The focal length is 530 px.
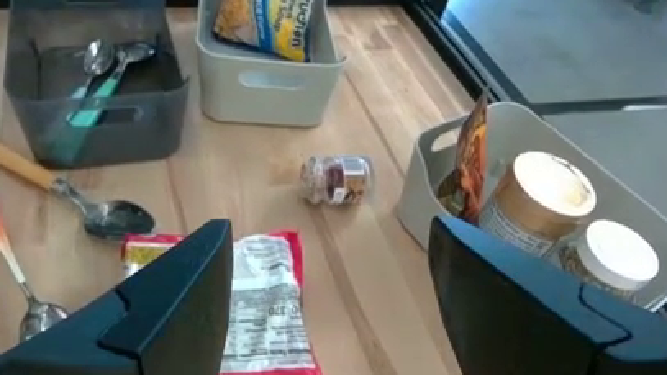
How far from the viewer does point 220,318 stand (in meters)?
0.093

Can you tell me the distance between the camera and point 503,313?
0.288 ft

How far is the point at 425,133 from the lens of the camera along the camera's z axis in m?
0.429

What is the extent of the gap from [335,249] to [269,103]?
157 millimetres

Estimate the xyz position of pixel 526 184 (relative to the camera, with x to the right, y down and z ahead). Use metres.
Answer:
(0.127, -0.003, 0.364)

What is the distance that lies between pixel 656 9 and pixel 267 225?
3412 mm

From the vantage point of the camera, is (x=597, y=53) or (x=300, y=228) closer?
(x=300, y=228)

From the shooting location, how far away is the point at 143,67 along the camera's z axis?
53.2 centimetres

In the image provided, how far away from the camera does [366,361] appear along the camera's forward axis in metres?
0.380

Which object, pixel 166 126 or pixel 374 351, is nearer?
pixel 374 351

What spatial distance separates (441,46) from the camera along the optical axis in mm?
673

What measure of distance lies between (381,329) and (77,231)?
239 millimetres

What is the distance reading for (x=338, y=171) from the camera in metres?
0.443

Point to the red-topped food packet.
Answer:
(243, 300)

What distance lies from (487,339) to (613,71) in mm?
2757

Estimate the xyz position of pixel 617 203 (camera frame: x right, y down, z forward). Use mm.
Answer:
(226, 12, 445)

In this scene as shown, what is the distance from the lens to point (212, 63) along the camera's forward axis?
0.465 metres

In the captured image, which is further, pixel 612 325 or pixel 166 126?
pixel 166 126
